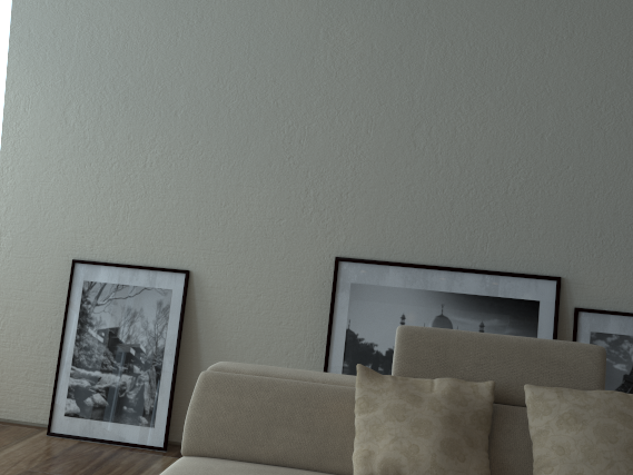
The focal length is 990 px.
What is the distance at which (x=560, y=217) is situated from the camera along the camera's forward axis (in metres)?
5.24

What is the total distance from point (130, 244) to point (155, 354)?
0.64 m

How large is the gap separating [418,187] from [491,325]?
0.82 metres

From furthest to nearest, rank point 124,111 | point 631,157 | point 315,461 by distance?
point 124,111
point 631,157
point 315,461

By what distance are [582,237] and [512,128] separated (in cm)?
67

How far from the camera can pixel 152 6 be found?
5.54 m

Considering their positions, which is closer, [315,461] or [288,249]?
[315,461]

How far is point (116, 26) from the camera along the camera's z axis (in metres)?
5.57

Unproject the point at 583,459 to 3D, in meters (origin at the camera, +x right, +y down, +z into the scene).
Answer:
(0.92, 0.77, 3.47)

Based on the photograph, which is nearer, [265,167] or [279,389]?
[279,389]

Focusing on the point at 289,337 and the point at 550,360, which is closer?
the point at 550,360

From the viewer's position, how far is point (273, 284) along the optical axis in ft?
17.9

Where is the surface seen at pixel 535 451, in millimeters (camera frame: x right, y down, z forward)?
(774, 757, 3566)

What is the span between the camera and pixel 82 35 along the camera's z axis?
5.60 meters

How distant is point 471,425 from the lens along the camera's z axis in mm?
3624

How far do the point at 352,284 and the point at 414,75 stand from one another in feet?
3.85

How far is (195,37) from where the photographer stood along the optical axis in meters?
5.50

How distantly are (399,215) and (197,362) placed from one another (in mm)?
1394

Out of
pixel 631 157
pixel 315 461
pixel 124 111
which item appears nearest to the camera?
pixel 315 461

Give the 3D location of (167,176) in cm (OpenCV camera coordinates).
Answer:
(-84, -35, 553)

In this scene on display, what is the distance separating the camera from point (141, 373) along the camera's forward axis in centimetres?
544

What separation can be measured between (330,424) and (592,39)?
2643 millimetres

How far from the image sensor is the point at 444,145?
5317 millimetres
